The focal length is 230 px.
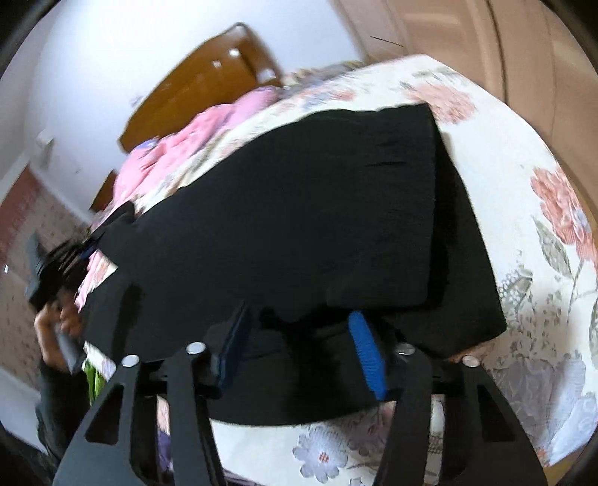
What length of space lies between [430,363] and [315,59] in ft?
5.95

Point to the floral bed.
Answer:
[542, 262]

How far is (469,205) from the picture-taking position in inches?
4.71

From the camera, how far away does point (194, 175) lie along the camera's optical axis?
41.7 centimetres

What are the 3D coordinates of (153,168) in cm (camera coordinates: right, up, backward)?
(-94.9, 51.8, -120.9)

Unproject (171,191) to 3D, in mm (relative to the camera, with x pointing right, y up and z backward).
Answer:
(-290, 130, -453)

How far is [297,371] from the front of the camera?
120 millimetres

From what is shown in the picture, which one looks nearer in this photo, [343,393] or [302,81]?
[343,393]

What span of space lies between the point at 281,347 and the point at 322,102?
0.35 meters

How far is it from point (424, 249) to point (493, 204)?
0.08m

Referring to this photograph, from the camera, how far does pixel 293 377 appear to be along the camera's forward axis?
0.12 meters

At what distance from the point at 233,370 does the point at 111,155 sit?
123.57 inches

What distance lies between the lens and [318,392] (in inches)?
4.25

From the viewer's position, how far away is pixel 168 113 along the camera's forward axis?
57.47 inches

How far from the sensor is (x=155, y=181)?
925 millimetres

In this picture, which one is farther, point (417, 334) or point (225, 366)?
point (417, 334)

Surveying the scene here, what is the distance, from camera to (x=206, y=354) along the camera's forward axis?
0.07 metres

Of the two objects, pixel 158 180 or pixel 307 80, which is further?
pixel 307 80
